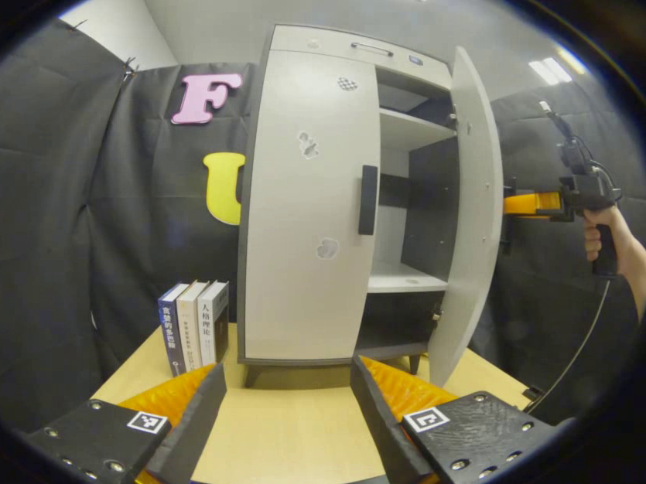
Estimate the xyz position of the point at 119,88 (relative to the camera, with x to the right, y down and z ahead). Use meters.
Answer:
(-0.961, -0.899, 0.670)

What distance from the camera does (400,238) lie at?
0.868m

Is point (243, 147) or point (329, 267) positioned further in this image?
point (243, 147)

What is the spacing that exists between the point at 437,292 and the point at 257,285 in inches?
18.52

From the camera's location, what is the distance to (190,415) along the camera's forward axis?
0.237 ft

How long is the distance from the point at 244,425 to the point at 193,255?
0.767 meters

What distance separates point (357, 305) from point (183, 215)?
0.793 m

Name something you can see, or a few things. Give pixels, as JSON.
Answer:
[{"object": "table", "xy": [287, 443]}]

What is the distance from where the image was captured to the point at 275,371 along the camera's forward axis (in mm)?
614

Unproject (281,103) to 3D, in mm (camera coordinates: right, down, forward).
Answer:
(-75, -329, 436)

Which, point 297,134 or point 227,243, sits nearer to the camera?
point 297,134

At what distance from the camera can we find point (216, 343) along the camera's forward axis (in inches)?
21.37

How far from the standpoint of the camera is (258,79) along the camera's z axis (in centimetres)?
41.6

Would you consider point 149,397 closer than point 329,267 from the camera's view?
Yes

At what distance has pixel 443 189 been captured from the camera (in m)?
0.629

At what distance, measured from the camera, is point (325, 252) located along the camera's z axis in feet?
1.622

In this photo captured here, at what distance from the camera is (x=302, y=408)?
470mm

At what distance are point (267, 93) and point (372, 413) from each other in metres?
0.577
